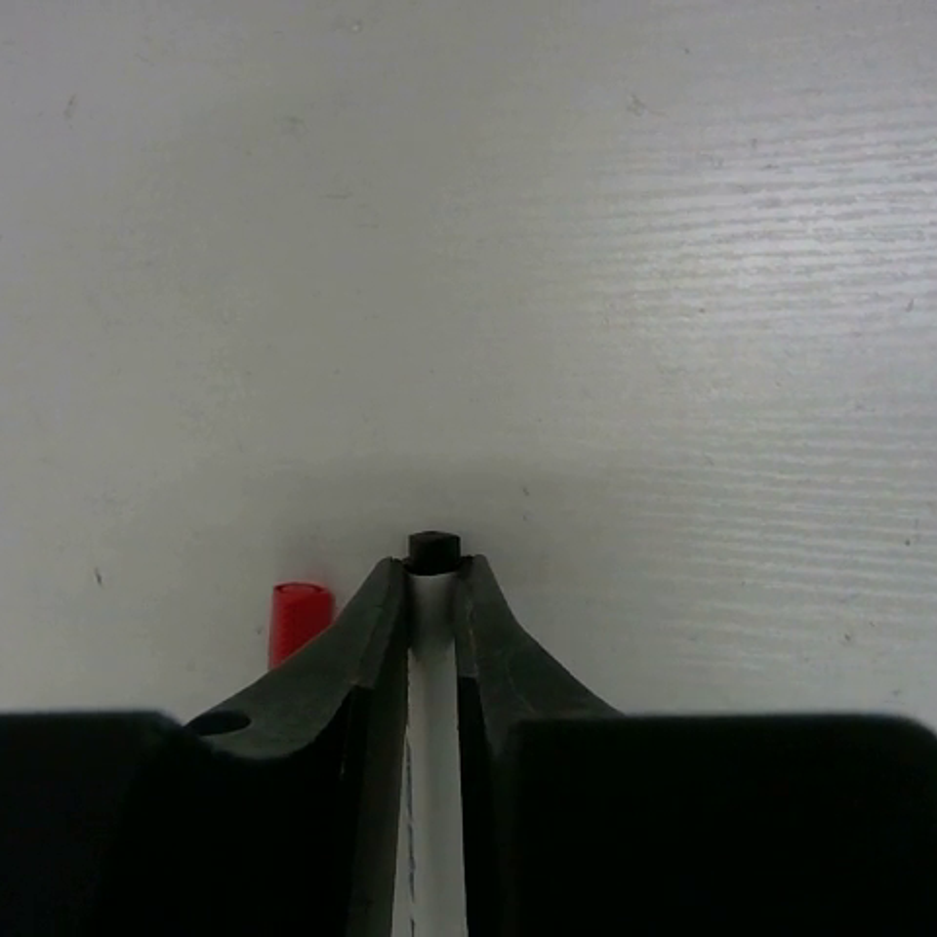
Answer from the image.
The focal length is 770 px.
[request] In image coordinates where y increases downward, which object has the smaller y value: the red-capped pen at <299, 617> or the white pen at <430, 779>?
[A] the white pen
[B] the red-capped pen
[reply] [B]
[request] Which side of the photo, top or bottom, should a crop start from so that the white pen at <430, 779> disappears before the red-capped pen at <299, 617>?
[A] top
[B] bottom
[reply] [B]
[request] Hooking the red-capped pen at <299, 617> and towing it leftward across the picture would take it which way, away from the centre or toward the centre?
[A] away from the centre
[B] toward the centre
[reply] [A]
